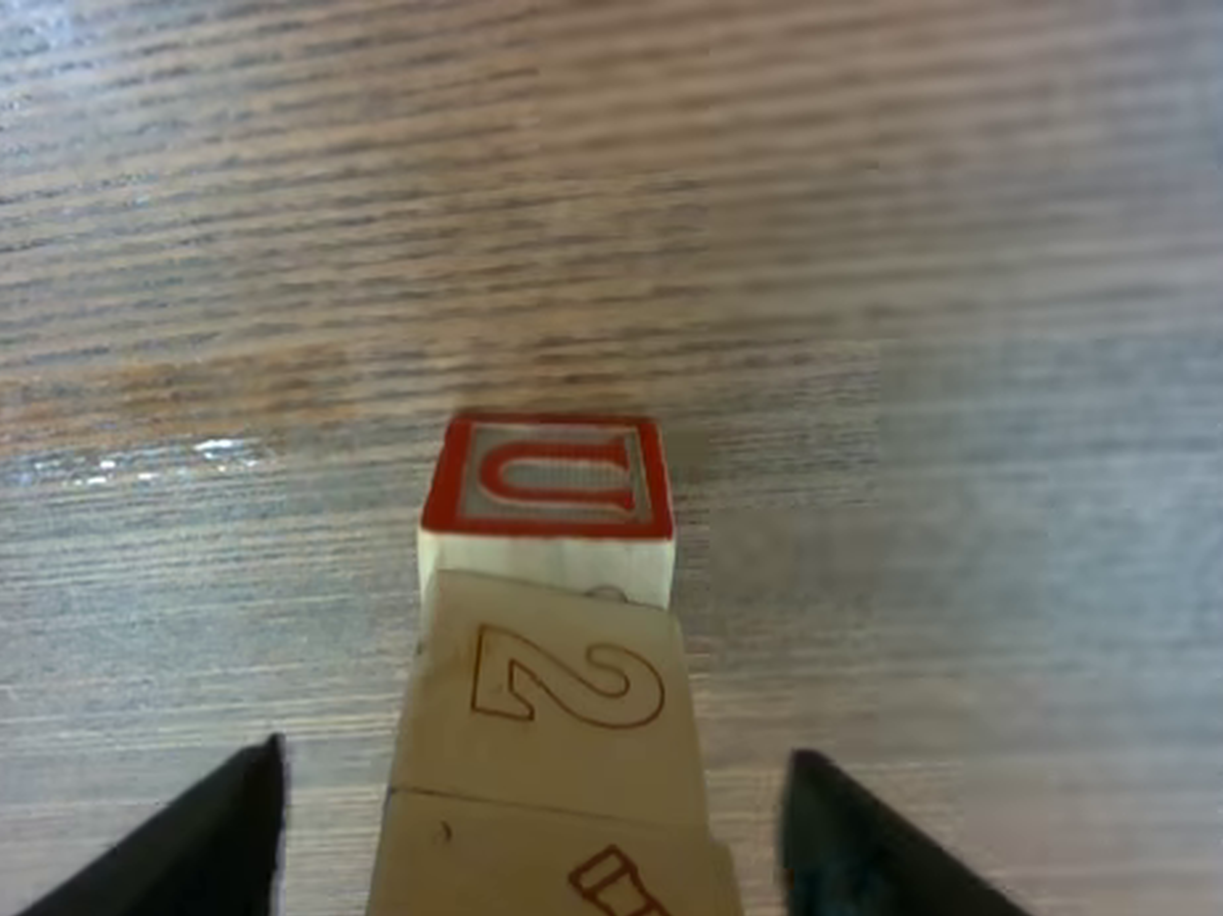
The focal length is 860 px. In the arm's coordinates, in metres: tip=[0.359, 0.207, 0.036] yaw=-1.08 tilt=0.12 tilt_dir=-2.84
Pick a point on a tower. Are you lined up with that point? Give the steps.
Tower: pixel (541, 681)
Going straight down, the gripper lands at: (539, 543)
Error right in the picture ~ 0.001 m
Error up in the picture ~ 0.014 m (as if seen from straight overhead; perspective puts the point's pixel below the landing spot)
Picture right, in the arm's axes = (cos(yaw), sin(yaw)) = (cos(-1.08), sin(-1.08)) = (0.471, -0.882)
Picture up, in the arm's axes = (-sin(yaw), cos(yaw)) = (0.882, 0.471)
Move = error right * picture right + error up * picture up = 0.001 * (0.471, -0.882) + 0.014 * (0.882, 0.471) = (0.013, 0.006) m
Goal = tip + move = (0.359, 0.207) + (0.013, 0.006) = (0.372, 0.213) m
Distance to move = sqrt(0.013**2 + 0.006**2) = 0.014 m
Lined up (within 0.02 m)? 0.014 < 0.02, so yes
